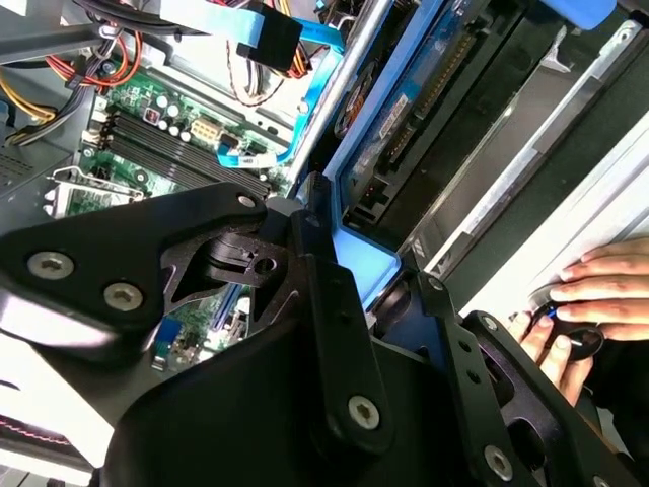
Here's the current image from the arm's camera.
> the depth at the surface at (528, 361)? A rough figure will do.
Approximately 0.11 m
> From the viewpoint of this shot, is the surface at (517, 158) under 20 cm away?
Yes
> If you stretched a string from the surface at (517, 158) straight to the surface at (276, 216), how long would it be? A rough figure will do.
Approximately 0.11 m
